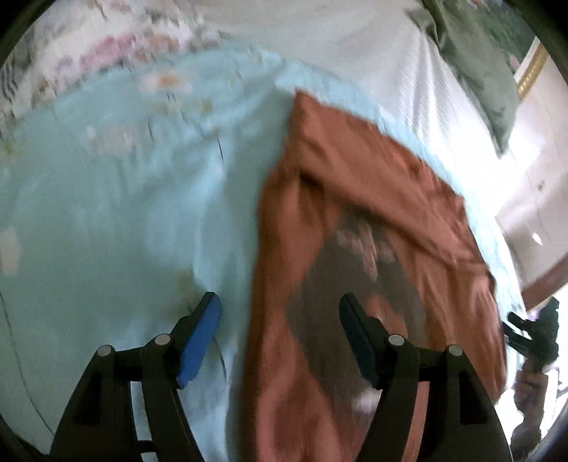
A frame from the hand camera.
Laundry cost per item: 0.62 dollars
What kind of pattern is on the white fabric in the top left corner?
A floral print
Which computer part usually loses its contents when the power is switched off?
RAM
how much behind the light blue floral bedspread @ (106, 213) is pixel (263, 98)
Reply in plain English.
About 15.5 cm further away.
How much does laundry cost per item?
0.62 dollars
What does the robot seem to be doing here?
It seems to be folding or spreading out a piece of cloth on a bed.
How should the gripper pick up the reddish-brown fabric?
Pinch it gently by an edge or fold and lift slowly so it doesn't bunch up.
